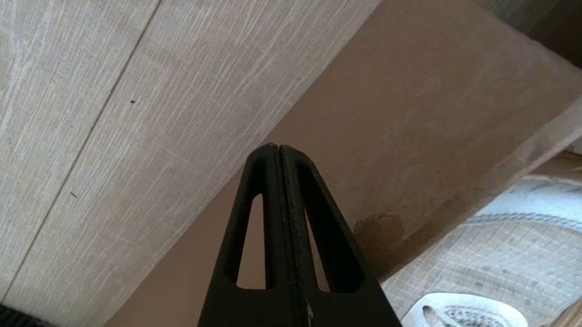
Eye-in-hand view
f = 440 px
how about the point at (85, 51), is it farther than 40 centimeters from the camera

no

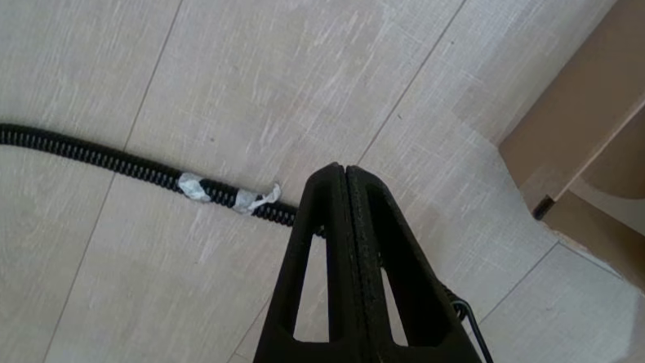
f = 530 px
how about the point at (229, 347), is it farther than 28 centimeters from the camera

yes

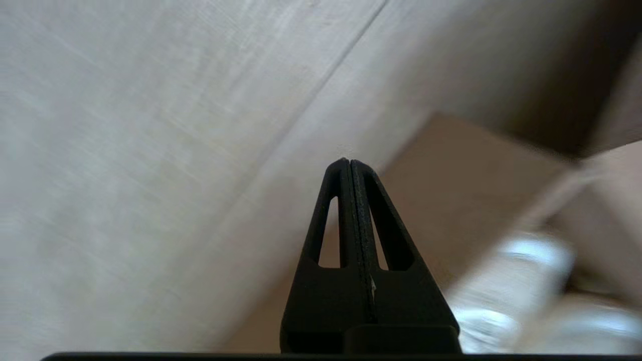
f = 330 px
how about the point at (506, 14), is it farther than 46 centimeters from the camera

no

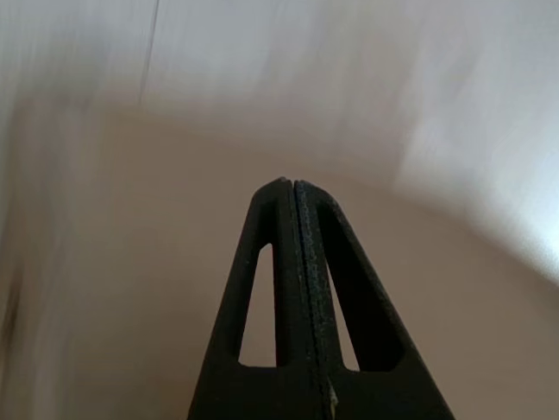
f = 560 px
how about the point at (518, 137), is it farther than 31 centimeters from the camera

yes

